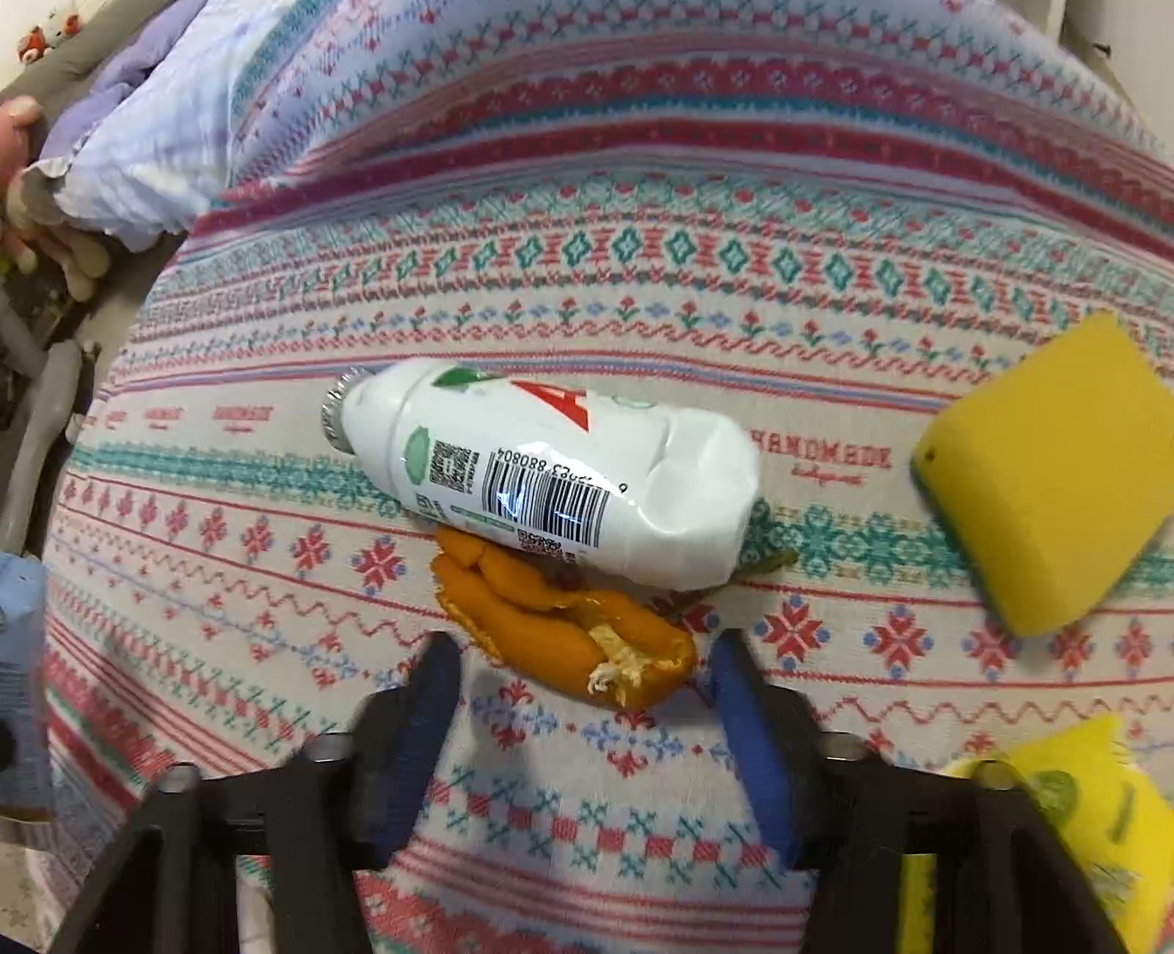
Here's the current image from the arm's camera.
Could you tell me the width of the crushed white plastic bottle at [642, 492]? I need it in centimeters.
3.7
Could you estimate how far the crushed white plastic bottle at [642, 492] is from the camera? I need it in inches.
3.5
